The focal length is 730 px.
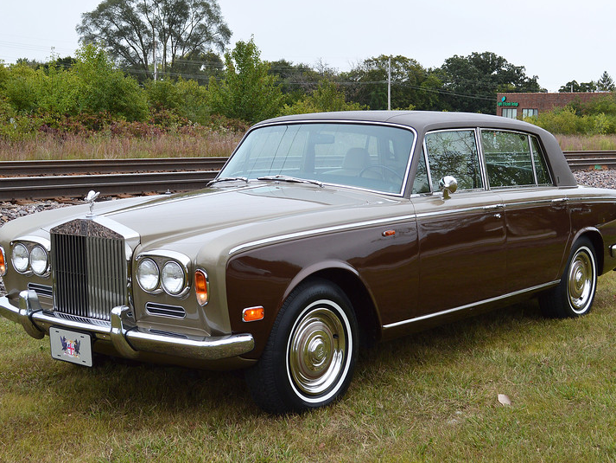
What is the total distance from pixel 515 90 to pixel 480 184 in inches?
2923

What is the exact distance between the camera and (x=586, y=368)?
4.52 m

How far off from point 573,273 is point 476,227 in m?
1.61

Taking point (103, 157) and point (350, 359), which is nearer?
point (350, 359)

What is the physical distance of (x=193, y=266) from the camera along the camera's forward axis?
337 centimetres

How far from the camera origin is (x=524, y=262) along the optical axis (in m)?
5.20

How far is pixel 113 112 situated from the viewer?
2525cm

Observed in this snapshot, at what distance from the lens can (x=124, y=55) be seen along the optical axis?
221 ft

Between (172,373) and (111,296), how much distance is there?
3.56 ft

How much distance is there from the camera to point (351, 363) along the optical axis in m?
4.04

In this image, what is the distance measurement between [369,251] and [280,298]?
0.68m

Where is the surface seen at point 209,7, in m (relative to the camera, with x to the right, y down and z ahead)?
(-9.37, -21.31, 69.66)

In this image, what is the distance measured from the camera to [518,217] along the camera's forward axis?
16.8 ft

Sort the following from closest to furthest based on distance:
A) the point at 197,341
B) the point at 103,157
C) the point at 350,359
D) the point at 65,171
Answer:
the point at 197,341, the point at 350,359, the point at 65,171, the point at 103,157

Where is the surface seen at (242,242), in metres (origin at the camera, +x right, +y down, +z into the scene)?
(-0.31, 0.05, 3.44)

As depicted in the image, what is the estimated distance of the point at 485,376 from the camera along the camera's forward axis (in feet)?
14.5

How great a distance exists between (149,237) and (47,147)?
1625cm

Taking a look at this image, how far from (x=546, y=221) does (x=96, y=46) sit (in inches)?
945

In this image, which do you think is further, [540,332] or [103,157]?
[103,157]

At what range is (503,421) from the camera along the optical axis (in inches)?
146

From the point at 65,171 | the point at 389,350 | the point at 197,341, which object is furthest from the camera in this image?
the point at 65,171

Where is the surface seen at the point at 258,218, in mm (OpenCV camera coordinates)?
(-255, -67, 3805)

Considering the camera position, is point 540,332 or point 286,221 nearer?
point 286,221
